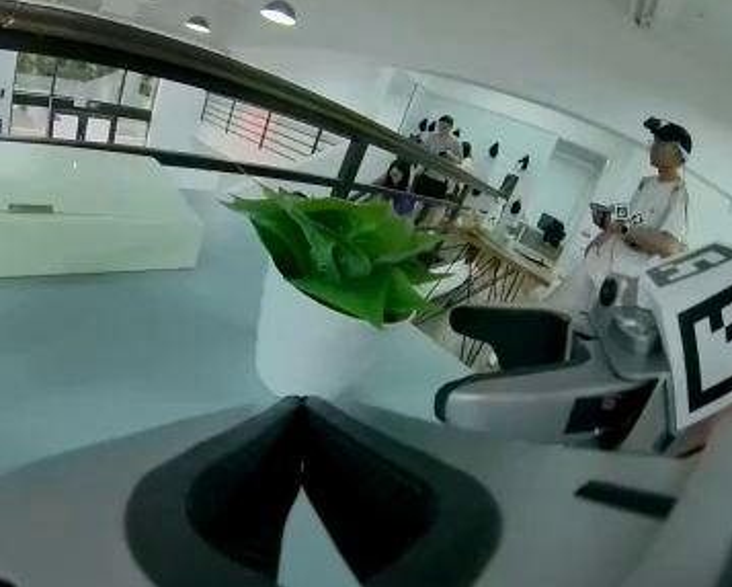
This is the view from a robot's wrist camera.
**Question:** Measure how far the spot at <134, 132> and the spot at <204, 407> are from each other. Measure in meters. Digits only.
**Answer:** 8.788

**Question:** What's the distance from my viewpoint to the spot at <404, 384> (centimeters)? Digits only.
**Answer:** 30.2

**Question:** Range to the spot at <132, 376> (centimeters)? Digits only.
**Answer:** 16.9

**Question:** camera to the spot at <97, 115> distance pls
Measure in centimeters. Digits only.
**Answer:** 472.0

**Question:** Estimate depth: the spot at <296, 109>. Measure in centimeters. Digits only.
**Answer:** 67.0

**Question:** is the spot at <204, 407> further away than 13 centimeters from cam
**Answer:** Yep

